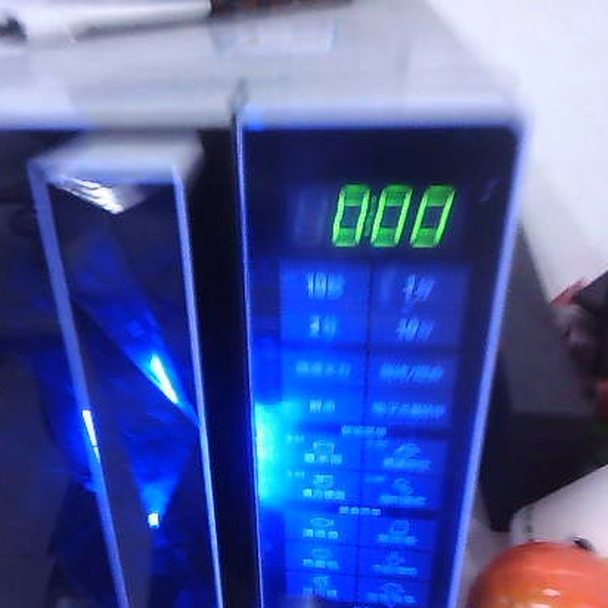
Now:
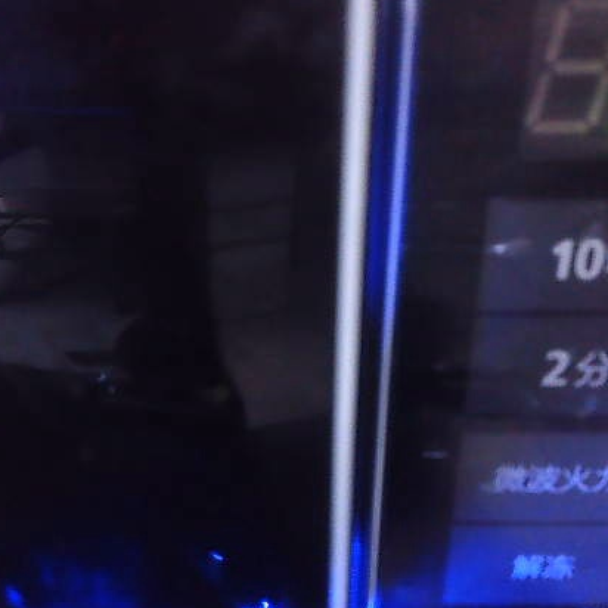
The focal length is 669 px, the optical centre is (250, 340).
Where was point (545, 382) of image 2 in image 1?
[311, 328]
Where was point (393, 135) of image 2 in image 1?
[241, 239]
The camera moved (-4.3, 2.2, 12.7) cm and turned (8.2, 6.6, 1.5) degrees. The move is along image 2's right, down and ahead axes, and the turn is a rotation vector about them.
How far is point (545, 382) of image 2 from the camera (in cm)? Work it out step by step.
In image 1: (311, 328)
Lens distortion: small
Without the rotation = (311, 328) rotated by (-8.2, -6.6, -1.5) degrees = (235, 424)
Parallax in x = 235 - 545 = -310 px
Pixels from centre = 235 - 250 = -15 px
Depth = (focal length * move right - pixels from centre * move ahead) / parallax = (669 * (-4.3) - (-15) * 12.7) / (-310) = (-2876.7 - (-190.5)) / (-310) = -2686.2 / (-310) = 8.7 cm
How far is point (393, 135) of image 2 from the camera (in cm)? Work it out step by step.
In image 1: (241, 239)
Lens distortion: small
Without the rotation = (241, 239) rotated by (-8.2, -6.6, -1.5) degrees = (162, 336)
Parallax in x = 162 - 393 = -231 px
Pixels from centre = 162 - 250 = -88 px
Depth = (focal length * move right - pixels from centre * move ahead) / parallax = (669 * (-4.3) - (-88) * 12.7) / (-231) = (-2876.7 - (-1117.6)) / (-231) = -1759.1 / (-231) = 7.6 cm
